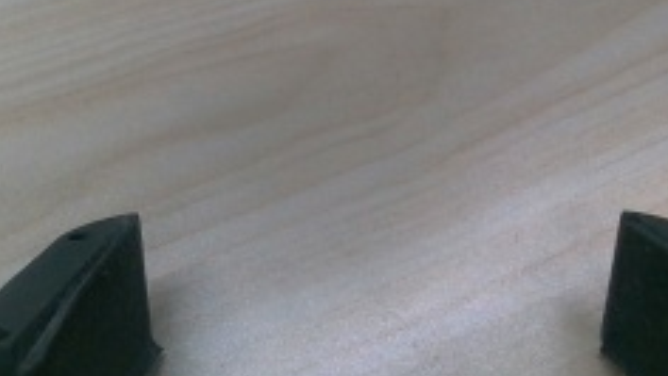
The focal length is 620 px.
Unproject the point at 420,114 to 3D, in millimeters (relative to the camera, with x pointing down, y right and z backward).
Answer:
(-16, 19, -137)

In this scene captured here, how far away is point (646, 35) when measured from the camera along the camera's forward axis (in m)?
0.150

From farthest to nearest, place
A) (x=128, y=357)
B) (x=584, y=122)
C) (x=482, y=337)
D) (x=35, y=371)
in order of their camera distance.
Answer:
(x=584, y=122), (x=482, y=337), (x=128, y=357), (x=35, y=371)

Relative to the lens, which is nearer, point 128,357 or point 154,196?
point 128,357

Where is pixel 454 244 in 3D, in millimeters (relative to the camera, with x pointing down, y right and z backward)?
(11, 24, -122)

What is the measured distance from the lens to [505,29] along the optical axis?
0.150 m

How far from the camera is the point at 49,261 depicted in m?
0.076

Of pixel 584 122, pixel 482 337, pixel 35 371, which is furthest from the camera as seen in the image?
pixel 584 122

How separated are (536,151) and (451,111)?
0.79 inches

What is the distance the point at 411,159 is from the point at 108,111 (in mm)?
66

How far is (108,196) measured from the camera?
0.124 metres

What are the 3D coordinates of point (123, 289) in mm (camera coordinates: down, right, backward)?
(14, -29, -83)

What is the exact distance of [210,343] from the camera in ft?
0.361

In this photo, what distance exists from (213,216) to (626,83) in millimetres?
98

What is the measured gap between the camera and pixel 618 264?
0.299 ft

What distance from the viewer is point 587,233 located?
0.406 ft

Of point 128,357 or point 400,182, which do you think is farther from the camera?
point 400,182

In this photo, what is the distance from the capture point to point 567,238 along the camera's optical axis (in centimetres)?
12.3

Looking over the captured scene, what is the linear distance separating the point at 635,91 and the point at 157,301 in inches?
4.48

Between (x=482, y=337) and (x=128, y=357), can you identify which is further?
(x=482, y=337)

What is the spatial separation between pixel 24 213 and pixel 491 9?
0.116 metres

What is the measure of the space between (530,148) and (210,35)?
77mm

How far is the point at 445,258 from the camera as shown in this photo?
120mm
